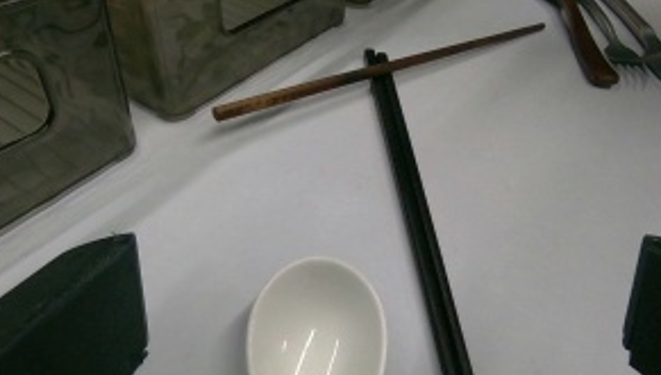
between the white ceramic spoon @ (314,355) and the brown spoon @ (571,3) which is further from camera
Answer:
the brown spoon
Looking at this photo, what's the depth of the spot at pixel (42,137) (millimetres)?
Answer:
179 mm
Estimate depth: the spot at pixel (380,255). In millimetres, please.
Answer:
191 mm
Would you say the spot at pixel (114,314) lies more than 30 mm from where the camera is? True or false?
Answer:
true
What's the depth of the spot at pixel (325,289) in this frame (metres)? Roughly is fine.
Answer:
0.16 m
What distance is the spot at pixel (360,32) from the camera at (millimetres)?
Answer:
318 mm
